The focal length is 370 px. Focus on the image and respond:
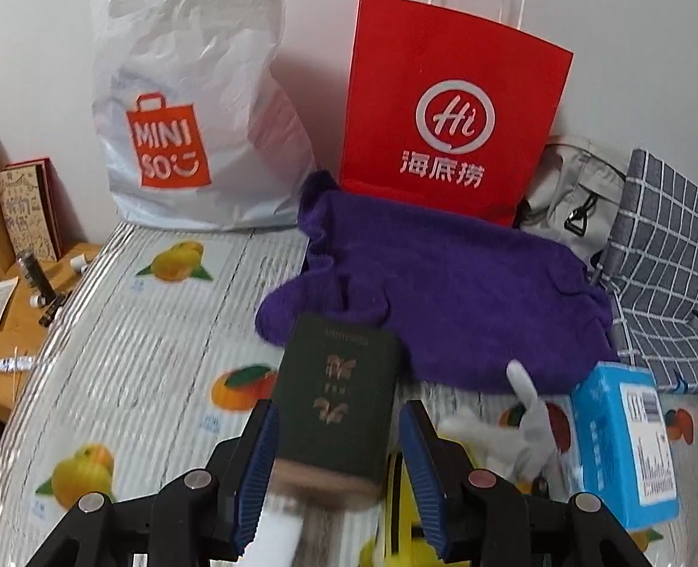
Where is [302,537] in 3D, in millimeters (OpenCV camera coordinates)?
(-31, 173, 205)

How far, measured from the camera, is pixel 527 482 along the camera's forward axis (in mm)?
233

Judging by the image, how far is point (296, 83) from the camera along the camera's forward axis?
43.7 centimetres

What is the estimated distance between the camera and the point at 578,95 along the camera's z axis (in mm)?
408

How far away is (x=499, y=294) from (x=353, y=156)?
0.227 metres

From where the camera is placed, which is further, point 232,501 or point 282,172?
point 282,172

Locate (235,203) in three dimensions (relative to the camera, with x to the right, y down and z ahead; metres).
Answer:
(-0.117, -0.085, 0.364)

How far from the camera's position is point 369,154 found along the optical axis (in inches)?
15.55

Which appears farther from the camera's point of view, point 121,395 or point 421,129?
point 421,129

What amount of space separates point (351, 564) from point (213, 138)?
356 mm

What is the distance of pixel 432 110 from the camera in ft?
1.134

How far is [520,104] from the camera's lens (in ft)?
1.070

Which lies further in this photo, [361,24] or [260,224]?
[260,224]

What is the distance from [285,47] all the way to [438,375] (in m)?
0.431

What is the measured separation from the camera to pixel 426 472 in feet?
0.255

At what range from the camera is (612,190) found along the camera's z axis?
1.232ft

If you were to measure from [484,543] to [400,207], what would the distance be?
1.313ft
